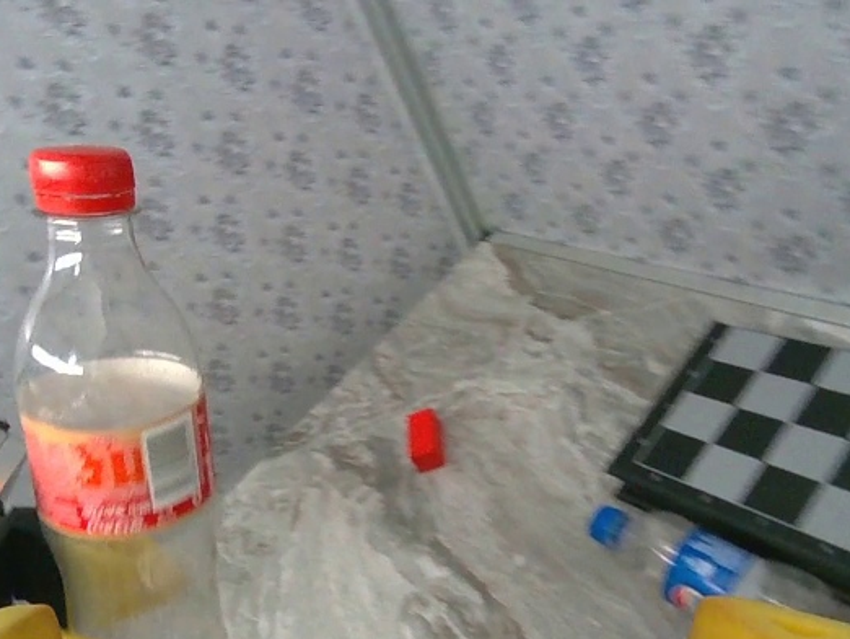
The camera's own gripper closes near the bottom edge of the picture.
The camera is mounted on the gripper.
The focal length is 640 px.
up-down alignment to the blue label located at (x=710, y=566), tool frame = 0.21m down
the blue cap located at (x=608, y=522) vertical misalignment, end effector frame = 0.23m down
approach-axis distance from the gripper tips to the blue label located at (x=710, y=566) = 0.26m
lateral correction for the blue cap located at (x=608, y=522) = Right
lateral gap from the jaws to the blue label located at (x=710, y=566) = 0.22m right
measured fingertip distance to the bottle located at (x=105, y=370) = 0.15m
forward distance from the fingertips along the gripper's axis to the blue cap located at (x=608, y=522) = 0.33m
